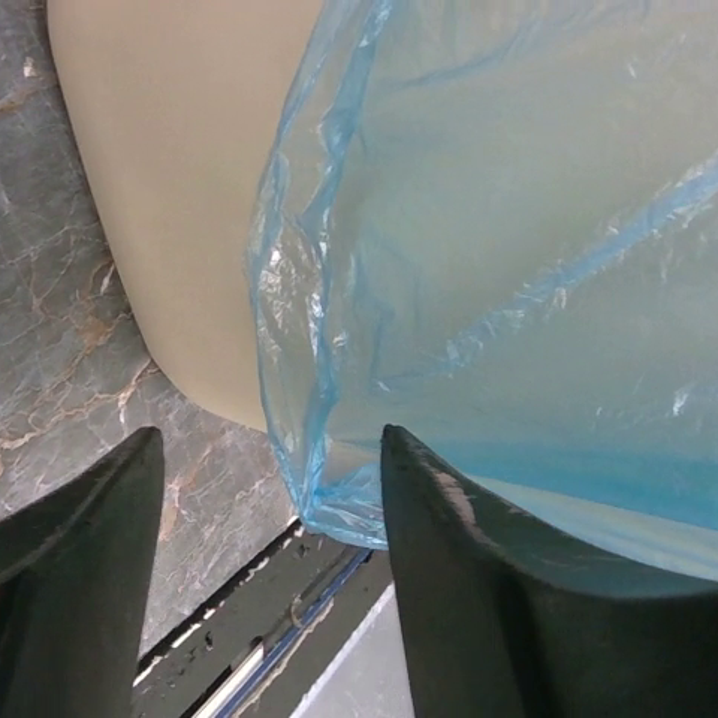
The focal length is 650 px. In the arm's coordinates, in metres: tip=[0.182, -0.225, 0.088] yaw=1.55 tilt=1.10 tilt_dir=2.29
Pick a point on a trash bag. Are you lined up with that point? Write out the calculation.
Trash bag: at (573, 258)
Spot straight below the gripper: (48, 386)
Gap right in the picture ≈ 0.032 m
Gap up in the picture ≈ 0.042 m
Picture right, in the arm's axes = (cos(yaw), sin(yaw)) = (cos(1.55), sin(1.55)) = (0.021, 1.000)
Picture up, in the arm's axes = (-sin(yaw), cos(yaw)) = (-1.000, 0.021)
Move = gap right × picture right + gap up × picture up = 0.032 × (0.021, 1.000) + 0.042 × (-1.000, 0.021) = (-0.041, 0.033) m
Goal = tip + move = (0.182, -0.225) + (-0.041, 0.033) = (0.141, -0.192) m
Length of the move = √((-0.041)² + 0.033²) = 0.053 m
Lined up (within 0.02 m)? 0.053 ≥ 0.02, so no
